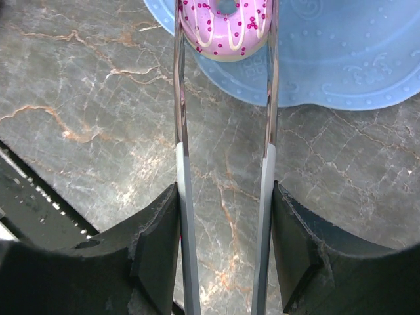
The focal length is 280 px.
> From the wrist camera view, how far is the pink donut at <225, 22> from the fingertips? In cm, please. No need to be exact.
10
